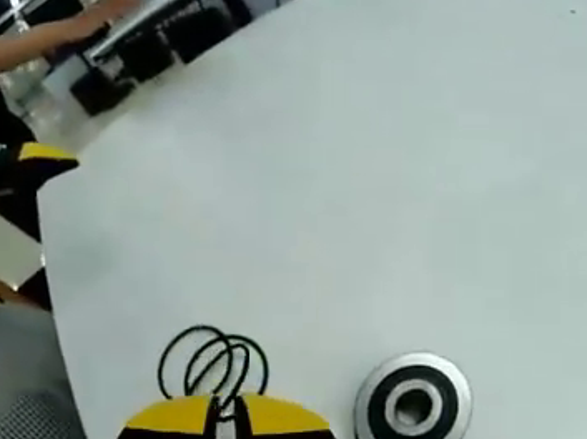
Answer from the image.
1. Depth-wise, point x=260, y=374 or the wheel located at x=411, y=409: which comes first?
The wheel located at x=411, y=409.
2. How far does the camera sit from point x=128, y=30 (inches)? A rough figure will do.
Looks like 19 inches.
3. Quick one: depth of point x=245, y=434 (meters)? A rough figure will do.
0.08 meters from the camera.
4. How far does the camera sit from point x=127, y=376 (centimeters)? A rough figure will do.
The depth is 16 centimeters.
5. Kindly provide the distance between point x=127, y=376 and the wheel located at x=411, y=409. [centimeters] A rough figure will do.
About 15 centimeters, straight-line.
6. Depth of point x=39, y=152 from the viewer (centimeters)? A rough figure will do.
That's 20 centimeters.
